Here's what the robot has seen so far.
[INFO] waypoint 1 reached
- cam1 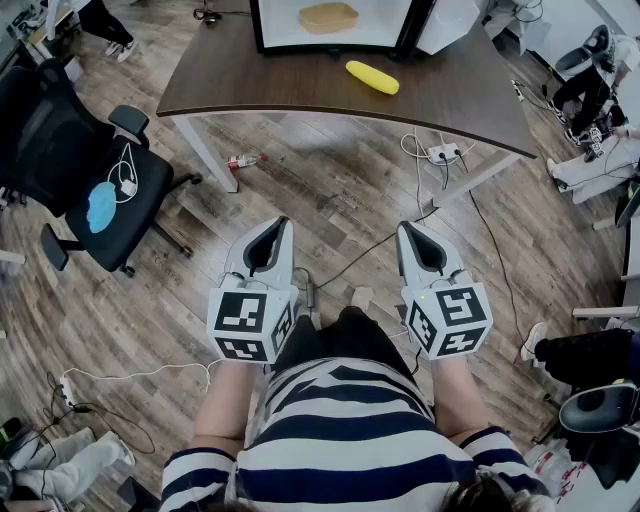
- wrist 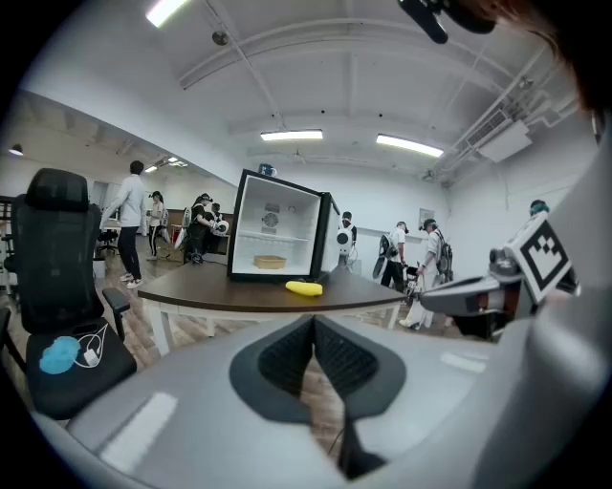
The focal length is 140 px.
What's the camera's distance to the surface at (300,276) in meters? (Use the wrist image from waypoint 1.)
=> 0.76
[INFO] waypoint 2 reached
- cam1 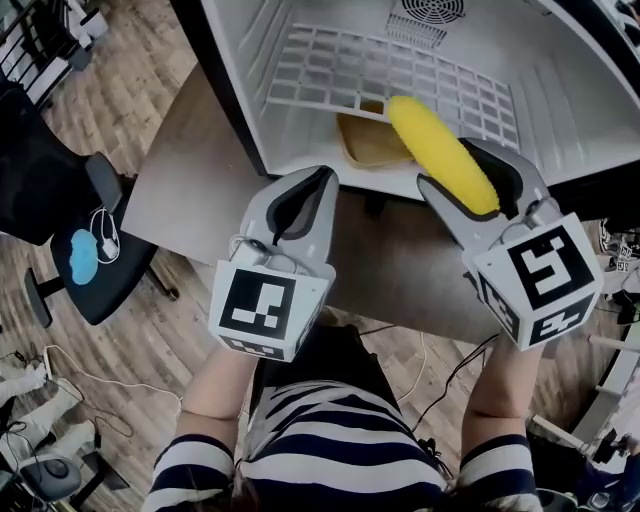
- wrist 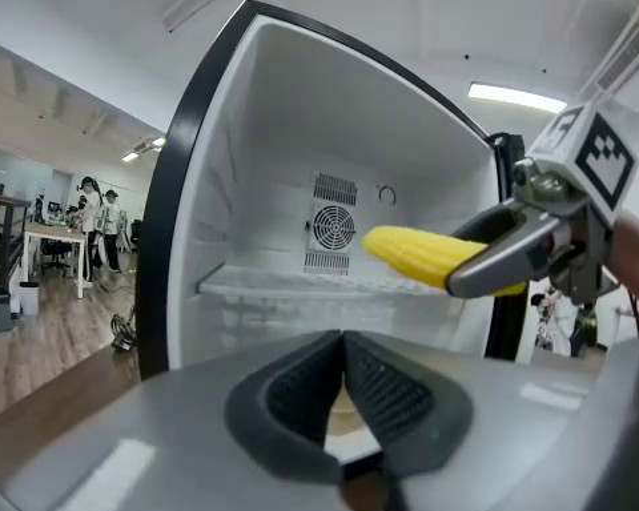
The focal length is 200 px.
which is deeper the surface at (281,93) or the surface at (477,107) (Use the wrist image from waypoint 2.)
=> surface at (477,107)
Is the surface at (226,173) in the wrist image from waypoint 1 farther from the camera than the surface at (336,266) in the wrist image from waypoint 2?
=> Yes
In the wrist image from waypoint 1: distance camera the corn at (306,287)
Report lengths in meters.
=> 0.60
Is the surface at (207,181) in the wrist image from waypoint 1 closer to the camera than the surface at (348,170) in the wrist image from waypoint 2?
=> No
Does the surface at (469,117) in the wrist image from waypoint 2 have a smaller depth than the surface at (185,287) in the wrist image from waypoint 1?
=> Yes
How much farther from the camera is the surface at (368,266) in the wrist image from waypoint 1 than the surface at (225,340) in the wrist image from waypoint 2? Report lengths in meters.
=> 3.24
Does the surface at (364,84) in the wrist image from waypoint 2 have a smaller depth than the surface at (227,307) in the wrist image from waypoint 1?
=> Yes
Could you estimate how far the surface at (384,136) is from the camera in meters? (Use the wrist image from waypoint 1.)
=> 1.96
